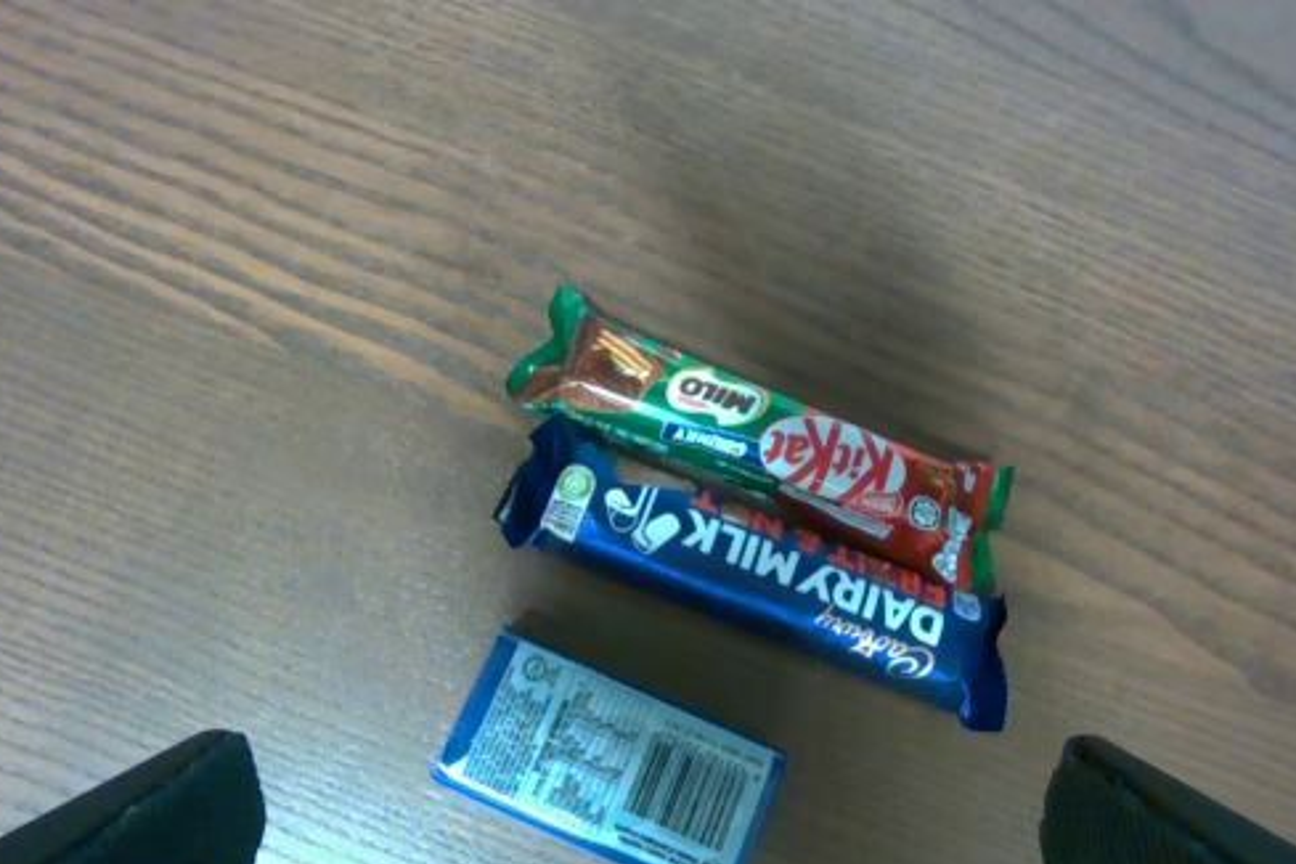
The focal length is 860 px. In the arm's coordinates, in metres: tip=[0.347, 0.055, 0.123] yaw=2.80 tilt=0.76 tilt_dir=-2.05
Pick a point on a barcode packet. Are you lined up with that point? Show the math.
Barcode packet: pixel (629, 777)
Going straight down, the gripper lands at: (575, 757)
Gap right in the picture: about 0.012 m
Gap up in the picture: about -0.005 m
Picture right, in the arm's axes = (cos(yaw), sin(yaw)) = (cos(2.80), sin(2.80)) = (-0.942, 0.335)
Picture up, in the arm's axes = (-sin(yaw), cos(yaw)) = (-0.335, -0.942)
Move = gap right * picture right + gap up * picture up = 0.012 * (-0.942, 0.335) + (-0.005) * (-0.335, -0.942) = (-0.010, 0.009) m
Target = tip + move = (0.347, 0.055) + (-0.010, 0.009) = (0.337, 0.064) m
Length of the move = sqrt((-0.010)^2 + 0.009^2) = 0.013 m
Lined up (within 0.02 m)? 0.013 < 0.02, so yes
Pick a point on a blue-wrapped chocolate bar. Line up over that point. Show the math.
Blue-wrapped chocolate bar: pixel (671, 539)
Going straight down, the gripper lands at: (575, 757)
Gap right in the picture: about 0.022 m
Gap up in the picture: about 0.054 m
Picture right, in the arm's axes = (cos(yaw), sin(yaw)) = (cos(2.80), sin(2.80)) = (-0.942, 0.335)
Picture up, in the arm's axes = (-sin(yaw), cos(yaw)) = (-0.335, -0.942)
Move = gap right * picture right + gap up * picture up = 0.022 * (-0.942, 0.335) + 0.054 * (-0.335, -0.942) = (-0.039, -0.043) m
Target = tip + move = (0.347, 0.055) + (-0.039, -0.043) = (0.308, 0.012) m
Length of the move = sqrt((-0.039)^2 + (-0.043)^2) = 0.058 m
Lined up before the move (within 0.02 m)? 0.058 >= 0.02, so no
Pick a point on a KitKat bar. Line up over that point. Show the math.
KitKat bar: pixel (899, 502)
Going straight down, the gripper lands at: (575, 757)
Gap right in the picture: about 0.084 m
Gap up in the picture: about 0.065 m
Picture right, in the arm's axes = (cos(yaw), sin(yaw)) = (cos(2.80), sin(2.80)) = (-0.942, 0.335)
Picture up, in the arm's axes = (-sin(yaw), cos(yaw)) = (-0.335, -0.942)
Move = gap right * picture right + gap up * picture up = 0.084 * (-0.942, 0.335) + 0.065 * (-0.335, -0.942) = (-0.101, -0.033) m
Target = tip + move = (0.347, 0.055) + (-0.101, -0.033) = (0.246, 0.022) m
Length of the move = sqrt((-0.101)^2 + (-0.033)^2) = 0.106 m
Lined up before the move (within 0.02 m)? 0.106 >= 0.02, so no
